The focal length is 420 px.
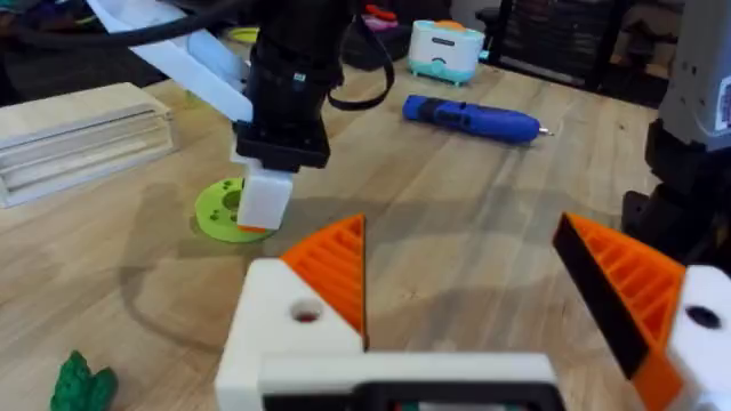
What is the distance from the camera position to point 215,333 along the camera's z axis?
31.9 cm

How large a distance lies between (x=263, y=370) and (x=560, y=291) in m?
0.353

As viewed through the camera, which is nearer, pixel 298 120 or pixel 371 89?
pixel 298 120

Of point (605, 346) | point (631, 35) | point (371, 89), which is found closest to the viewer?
point (605, 346)

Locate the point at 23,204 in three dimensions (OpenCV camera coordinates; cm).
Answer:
(-33.5, -0.5, 41.0)

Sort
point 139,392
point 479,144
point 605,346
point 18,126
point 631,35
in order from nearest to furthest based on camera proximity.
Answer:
point 139,392, point 605,346, point 18,126, point 479,144, point 631,35

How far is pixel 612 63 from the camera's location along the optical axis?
166.1 cm

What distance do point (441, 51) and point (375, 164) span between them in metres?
0.352

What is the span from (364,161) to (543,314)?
11.09 inches

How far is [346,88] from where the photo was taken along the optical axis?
2.411 feet

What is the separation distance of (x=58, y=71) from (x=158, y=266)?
300.3 centimetres

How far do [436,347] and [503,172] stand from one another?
0.305 m

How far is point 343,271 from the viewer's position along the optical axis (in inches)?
6.18

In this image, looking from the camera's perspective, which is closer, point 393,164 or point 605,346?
point 605,346

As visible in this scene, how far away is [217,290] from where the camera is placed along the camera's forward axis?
0.352 metres

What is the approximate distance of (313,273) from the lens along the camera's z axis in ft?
0.510

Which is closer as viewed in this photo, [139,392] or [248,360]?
[248,360]

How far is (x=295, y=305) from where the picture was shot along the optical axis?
13.8 cm

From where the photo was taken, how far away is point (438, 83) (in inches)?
31.45

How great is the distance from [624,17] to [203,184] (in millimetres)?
1782

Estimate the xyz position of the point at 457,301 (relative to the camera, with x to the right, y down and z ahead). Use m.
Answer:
(0.084, 0.082, 0.369)

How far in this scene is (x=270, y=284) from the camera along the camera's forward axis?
0.475 ft

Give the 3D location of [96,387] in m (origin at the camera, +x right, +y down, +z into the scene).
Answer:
(-0.167, 0.112, 0.261)
